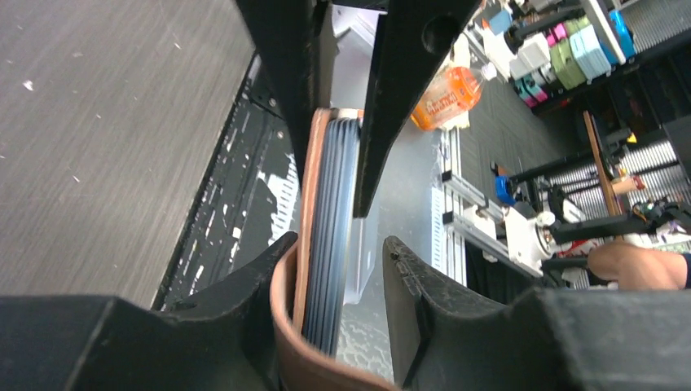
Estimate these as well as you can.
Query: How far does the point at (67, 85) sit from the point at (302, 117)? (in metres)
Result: 0.412 metres.
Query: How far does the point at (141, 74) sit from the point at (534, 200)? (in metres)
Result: 3.855 metres.
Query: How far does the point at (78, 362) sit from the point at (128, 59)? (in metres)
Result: 0.507 metres.
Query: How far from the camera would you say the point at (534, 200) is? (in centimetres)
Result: 360.0 centimetres.
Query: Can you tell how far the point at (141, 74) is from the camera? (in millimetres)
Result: 438 millimetres.
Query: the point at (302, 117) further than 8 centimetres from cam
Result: Yes.
